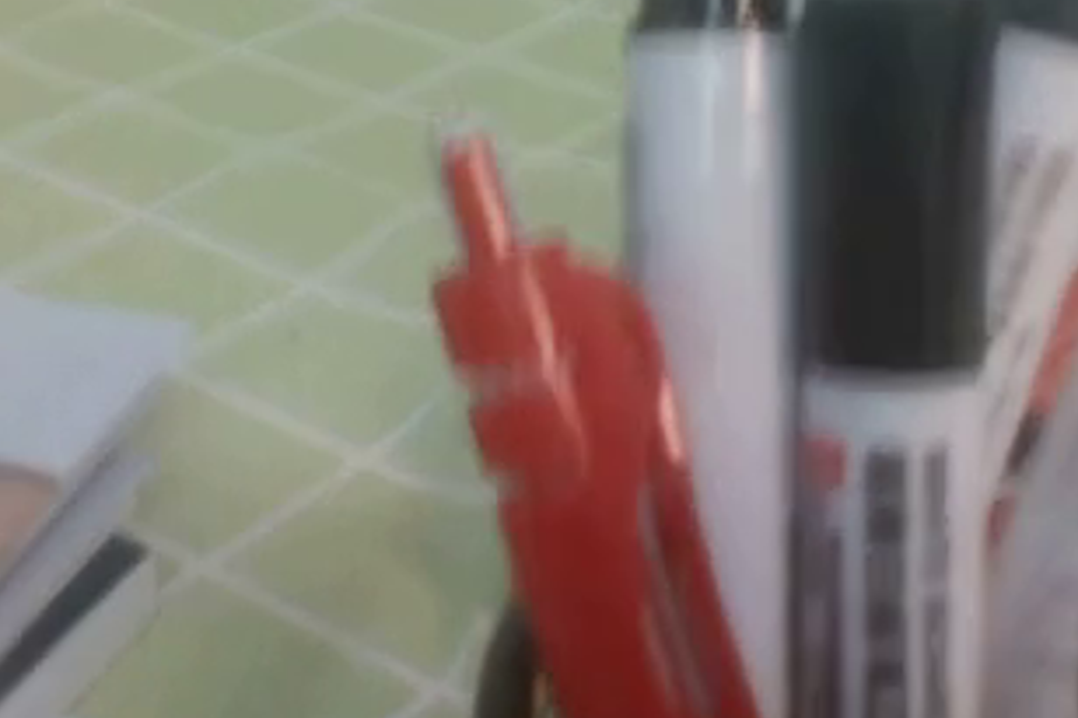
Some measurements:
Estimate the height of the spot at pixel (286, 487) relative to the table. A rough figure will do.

~0cm.

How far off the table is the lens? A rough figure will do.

~21cm.

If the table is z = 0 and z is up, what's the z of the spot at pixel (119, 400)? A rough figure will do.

~3cm.

